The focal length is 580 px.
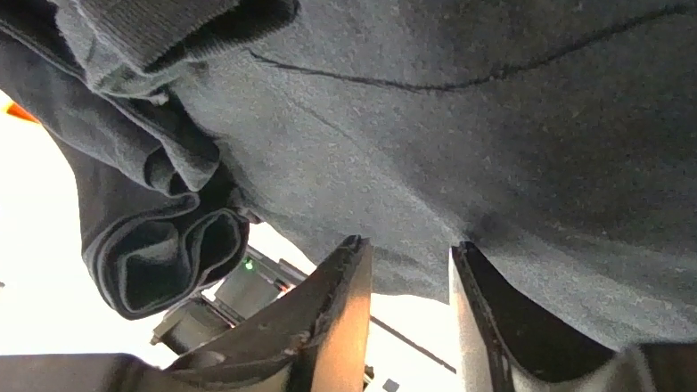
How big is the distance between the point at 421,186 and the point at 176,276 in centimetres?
21.1

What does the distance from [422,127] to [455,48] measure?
3.1cm

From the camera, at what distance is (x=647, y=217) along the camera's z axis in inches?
3.51

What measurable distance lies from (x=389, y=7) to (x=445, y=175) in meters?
0.049

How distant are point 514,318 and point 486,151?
31mm

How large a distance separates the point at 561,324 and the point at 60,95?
0.792 feet

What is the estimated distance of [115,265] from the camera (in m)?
0.294

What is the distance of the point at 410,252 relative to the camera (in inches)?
8.30

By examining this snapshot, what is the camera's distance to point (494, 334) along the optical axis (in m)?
0.082

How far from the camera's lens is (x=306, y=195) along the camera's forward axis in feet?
0.800

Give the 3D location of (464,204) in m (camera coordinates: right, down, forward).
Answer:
(0.028, 0.002, 0.134)

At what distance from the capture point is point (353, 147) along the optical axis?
0.162m

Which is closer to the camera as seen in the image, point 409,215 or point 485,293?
point 485,293

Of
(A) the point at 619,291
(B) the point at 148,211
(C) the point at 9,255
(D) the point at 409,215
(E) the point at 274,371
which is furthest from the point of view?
(C) the point at 9,255

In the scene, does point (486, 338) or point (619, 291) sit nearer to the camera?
point (486, 338)

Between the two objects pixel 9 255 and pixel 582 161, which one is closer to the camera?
pixel 582 161

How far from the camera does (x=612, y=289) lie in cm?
12.2

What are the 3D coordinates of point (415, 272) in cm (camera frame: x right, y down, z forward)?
(2.7, 3.0, 22.9)

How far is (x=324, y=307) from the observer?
3.83 inches

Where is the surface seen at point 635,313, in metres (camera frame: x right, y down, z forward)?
(0.066, 0.027, 0.126)

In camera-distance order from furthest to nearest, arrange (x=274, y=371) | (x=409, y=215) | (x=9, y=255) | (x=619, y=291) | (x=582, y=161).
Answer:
(x=9, y=255)
(x=409, y=215)
(x=619, y=291)
(x=582, y=161)
(x=274, y=371)

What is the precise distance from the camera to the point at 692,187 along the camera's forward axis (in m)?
0.076

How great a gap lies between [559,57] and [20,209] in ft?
2.683
